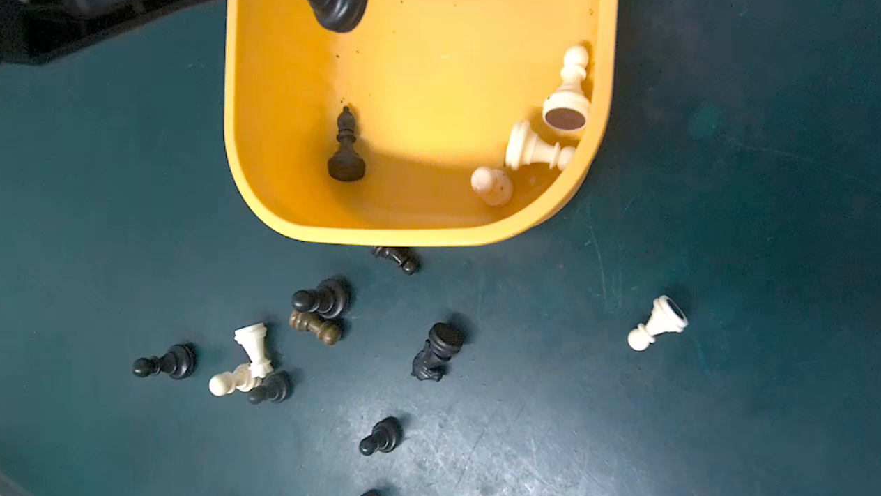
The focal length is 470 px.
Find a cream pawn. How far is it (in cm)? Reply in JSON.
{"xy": [658, 324], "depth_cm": 20.1}
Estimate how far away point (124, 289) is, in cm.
33.3
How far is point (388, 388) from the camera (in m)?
0.258
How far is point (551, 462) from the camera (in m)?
0.226
